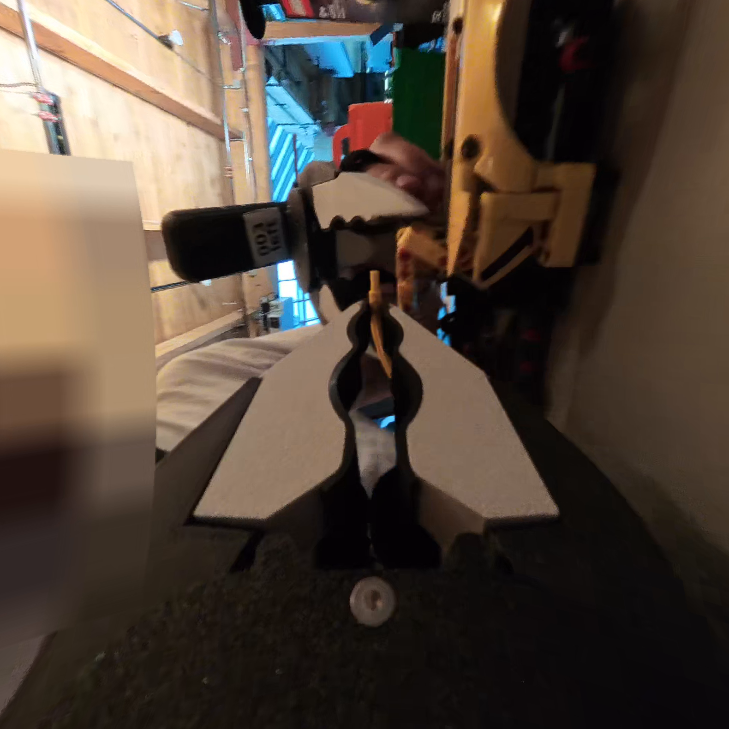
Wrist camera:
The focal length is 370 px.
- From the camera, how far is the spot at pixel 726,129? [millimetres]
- around 66 millimetres
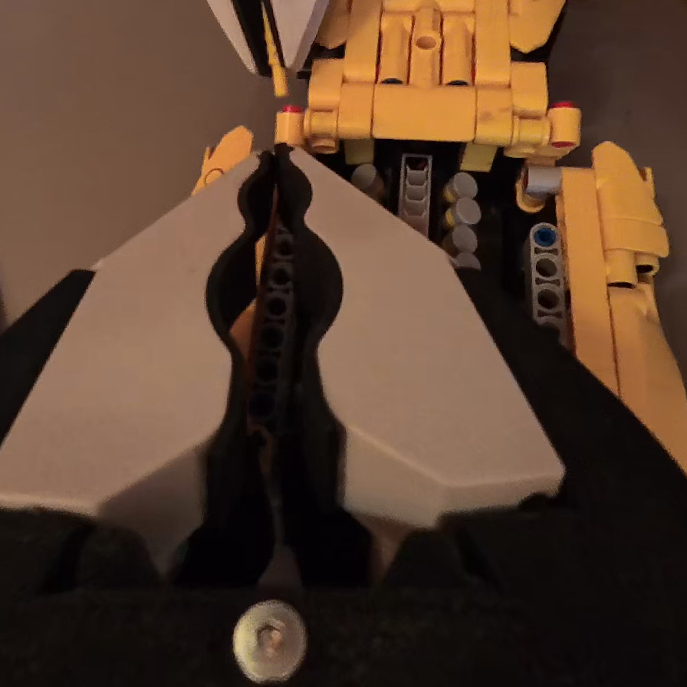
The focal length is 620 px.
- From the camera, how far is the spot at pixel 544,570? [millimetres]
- around 67 millimetres
